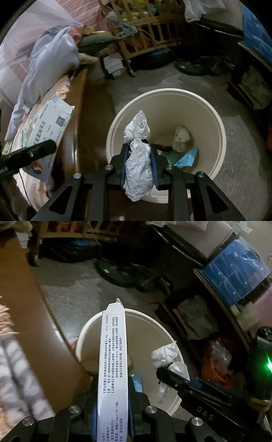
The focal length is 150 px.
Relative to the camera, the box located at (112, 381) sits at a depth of 0.08 m.
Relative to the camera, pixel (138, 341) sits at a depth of 0.43 m.
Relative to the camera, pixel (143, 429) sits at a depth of 0.06 m.
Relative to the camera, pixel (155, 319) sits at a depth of 1.02 m.
